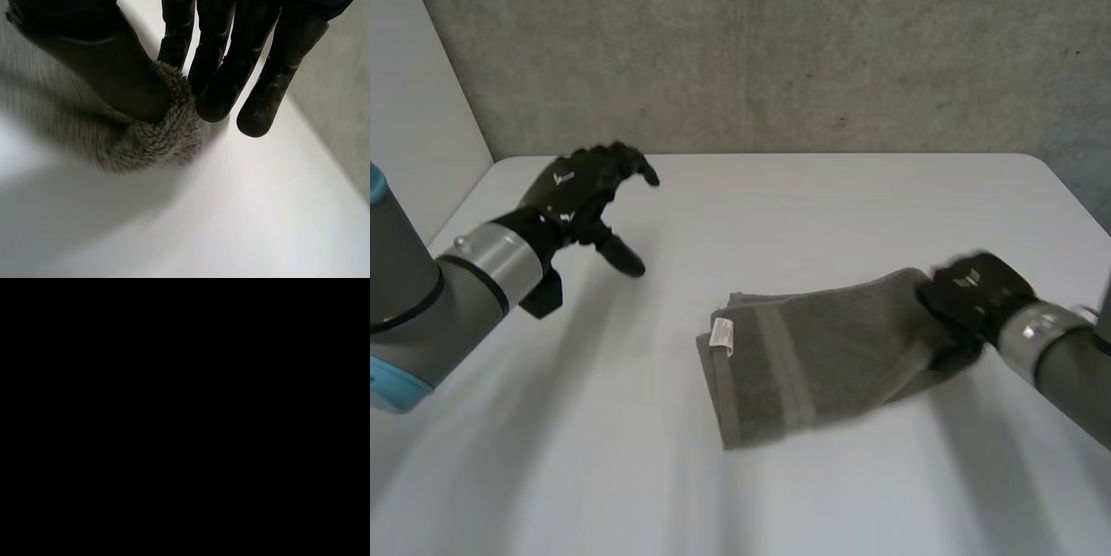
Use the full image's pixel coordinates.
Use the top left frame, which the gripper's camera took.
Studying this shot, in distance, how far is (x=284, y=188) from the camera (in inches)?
13.63

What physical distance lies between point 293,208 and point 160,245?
0.23m

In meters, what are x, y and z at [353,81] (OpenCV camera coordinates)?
(0.402, -0.131, 0.530)

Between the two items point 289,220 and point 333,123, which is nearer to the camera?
point 289,220

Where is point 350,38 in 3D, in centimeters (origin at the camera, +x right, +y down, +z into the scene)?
(38.1, -22.5, 51.3)

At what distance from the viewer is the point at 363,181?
1.873 feet

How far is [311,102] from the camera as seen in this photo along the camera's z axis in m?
0.59

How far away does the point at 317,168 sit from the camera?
479mm

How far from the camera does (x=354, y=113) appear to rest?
0.55m

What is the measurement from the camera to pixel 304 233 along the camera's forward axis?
324 millimetres

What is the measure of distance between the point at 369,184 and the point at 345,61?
31.1 centimetres

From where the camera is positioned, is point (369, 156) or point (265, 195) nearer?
point (265, 195)

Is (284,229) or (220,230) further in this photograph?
(284,229)

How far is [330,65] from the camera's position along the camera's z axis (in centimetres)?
55.0

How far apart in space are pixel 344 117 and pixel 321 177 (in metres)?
0.20

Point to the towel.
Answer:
(156, 139)

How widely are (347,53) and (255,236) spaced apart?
50.1 cm

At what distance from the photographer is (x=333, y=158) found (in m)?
0.59
